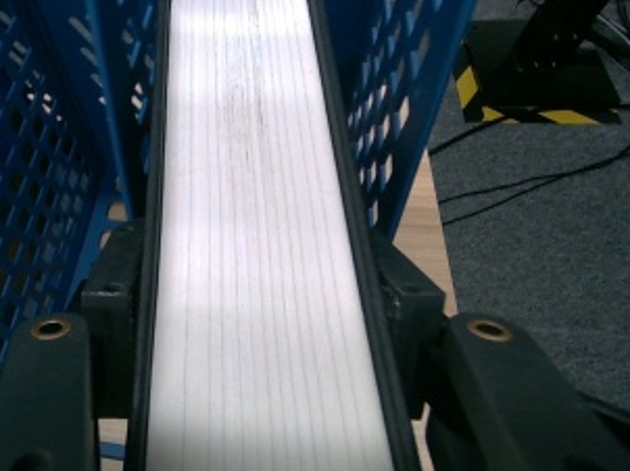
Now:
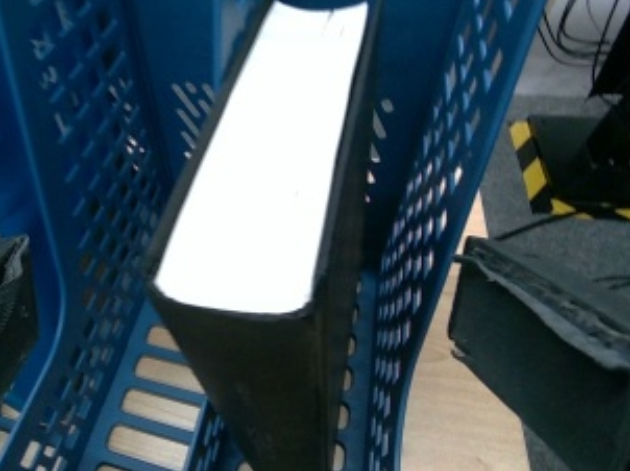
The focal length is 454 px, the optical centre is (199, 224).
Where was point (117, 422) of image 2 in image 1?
hidden
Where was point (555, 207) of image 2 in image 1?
[486, 114]
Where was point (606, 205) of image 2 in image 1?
[530, 108]
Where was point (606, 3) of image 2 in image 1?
out of view
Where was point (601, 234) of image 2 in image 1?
[526, 137]
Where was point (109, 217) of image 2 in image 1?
[14, 186]
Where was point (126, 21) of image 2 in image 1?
out of view
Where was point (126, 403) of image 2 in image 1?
hidden
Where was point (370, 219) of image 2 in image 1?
hidden
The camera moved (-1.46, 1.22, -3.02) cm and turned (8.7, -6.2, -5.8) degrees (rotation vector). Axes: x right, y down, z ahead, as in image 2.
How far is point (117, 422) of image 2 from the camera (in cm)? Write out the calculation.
Match in image 1: hidden, so can't triangulate
Estimated depth: about 28.6 cm
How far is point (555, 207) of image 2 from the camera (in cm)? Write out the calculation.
Match in image 1: (486, 114)
Lens distortion: small
With the camera's turn undone = (486, 114) rotated by (-8.7, 6.2, 5.8) degrees = (560, 213)
Shift in y = 213 - 207 = 6 px, too small to triangulate
Estimated depth: about 106.8 cm
